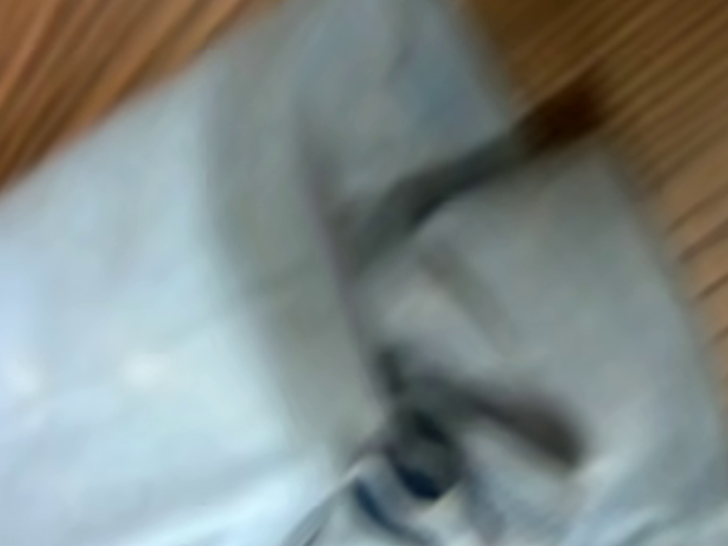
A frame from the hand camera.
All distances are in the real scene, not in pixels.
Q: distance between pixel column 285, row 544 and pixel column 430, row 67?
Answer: The distance separating pixel column 285, row 544 and pixel column 430, row 67 is roughly 136 mm.
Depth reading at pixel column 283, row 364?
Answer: Pixel column 283, row 364 sits 181 mm from the camera.
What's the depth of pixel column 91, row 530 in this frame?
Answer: Pixel column 91, row 530 appears at a camera distance of 222 mm.
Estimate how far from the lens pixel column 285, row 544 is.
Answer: Pixel column 285, row 544 appears at a camera distance of 213 mm.
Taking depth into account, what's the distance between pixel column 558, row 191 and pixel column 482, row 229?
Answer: The real-world distance between pixel column 558, row 191 and pixel column 482, row 229 is approximately 17 mm.
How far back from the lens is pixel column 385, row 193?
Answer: Measured from the camera, pixel column 385, row 193 is 154 mm away.
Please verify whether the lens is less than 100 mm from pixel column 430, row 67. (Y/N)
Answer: N
